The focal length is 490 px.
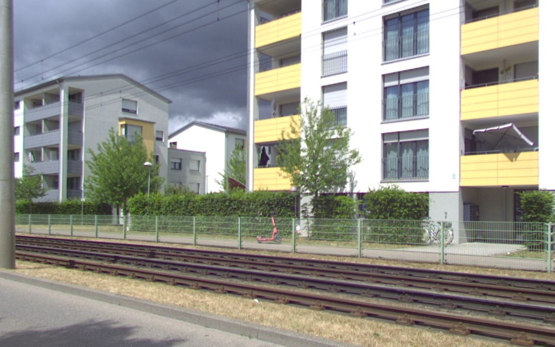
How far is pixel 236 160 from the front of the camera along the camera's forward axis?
60.4 m

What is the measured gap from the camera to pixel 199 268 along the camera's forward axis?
560 inches

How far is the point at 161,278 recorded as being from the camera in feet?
39.9

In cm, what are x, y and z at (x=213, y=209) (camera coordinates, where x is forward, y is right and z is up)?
(2622, -342, -187)

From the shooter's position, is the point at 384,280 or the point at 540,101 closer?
the point at 384,280

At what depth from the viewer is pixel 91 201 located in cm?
4887

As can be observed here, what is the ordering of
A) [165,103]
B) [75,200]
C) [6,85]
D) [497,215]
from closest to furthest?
[6,85], [497,215], [75,200], [165,103]

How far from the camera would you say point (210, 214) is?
86.4 ft

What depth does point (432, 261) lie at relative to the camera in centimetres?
1450

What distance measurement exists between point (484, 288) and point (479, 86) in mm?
14712

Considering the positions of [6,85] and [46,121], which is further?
[46,121]

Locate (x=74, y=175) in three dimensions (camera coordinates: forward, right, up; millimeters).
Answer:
(47814, -19524, -206)

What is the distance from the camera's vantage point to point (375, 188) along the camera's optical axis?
23.3 meters

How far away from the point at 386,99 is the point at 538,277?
13.9 metres

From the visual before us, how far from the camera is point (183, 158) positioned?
5864 centimetres

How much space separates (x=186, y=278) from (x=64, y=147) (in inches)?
1562

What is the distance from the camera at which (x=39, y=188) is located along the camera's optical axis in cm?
4260

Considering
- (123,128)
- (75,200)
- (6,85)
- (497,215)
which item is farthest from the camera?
(123,128)

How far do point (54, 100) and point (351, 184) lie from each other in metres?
38.4

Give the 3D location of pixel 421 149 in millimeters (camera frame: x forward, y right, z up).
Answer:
(22285, 6499, 1065)

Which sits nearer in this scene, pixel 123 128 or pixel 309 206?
pixel 309 206

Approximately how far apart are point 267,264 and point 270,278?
253 cm

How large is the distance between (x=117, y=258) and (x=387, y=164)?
12.8 meters
